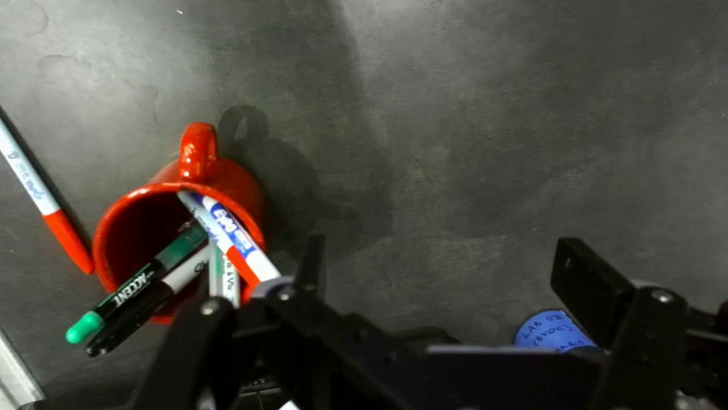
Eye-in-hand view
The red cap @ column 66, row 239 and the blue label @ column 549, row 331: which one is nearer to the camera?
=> The red cap
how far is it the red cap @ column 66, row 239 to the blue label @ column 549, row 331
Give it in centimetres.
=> About 38.7 centimetres
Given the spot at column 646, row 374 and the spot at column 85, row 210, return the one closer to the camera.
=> The spot at column 646, row 374
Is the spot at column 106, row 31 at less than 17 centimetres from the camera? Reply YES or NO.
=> NO
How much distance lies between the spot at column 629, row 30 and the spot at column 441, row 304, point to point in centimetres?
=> About 25.7 centimetres
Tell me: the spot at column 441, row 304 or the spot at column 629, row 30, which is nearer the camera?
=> The spot at column 629, row 30
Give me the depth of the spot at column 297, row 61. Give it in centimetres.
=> About 27.9 centimetres
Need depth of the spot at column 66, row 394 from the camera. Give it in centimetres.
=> About 35.0 centimetres
